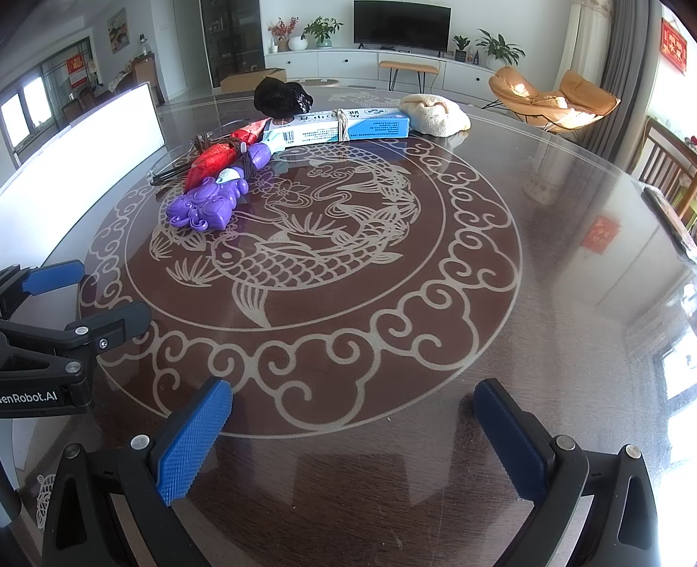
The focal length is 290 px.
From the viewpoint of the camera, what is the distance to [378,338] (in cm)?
12.6

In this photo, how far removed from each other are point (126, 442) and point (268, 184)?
19.6 centimetres

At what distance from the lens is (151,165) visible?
0.262m

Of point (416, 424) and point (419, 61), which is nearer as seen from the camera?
point (416, 424)

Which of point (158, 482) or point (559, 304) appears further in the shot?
point (559, 304)

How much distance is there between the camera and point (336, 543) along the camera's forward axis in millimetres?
72

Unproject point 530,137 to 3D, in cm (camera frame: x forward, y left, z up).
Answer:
(31.6, -26.3, 21.8)

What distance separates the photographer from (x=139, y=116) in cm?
24.0

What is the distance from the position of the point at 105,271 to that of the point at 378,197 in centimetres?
21.2

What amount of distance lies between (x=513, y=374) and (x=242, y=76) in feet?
10.174

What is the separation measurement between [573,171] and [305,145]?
329 mm

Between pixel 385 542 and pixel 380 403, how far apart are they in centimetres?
5.8

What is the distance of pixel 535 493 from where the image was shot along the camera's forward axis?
47 mm

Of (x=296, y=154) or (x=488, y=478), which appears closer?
(x=488, y=478)

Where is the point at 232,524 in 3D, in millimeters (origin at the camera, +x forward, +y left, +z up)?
(74, 45, -91)

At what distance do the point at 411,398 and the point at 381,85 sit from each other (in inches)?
110.56

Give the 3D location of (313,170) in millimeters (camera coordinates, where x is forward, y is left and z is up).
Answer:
(219, 28, 92)

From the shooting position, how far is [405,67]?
184.0 cm

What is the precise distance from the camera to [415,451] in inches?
3.71

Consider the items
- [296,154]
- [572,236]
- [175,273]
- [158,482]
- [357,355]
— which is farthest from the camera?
[296,154]

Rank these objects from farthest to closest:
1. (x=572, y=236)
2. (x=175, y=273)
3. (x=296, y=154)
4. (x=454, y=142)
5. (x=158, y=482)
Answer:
(x=454, y=142), (x=296, y=154), (x=572, y=236), (x=175, y=273), (x=158, y=482)

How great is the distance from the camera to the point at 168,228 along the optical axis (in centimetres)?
18.0

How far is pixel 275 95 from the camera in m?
0.228
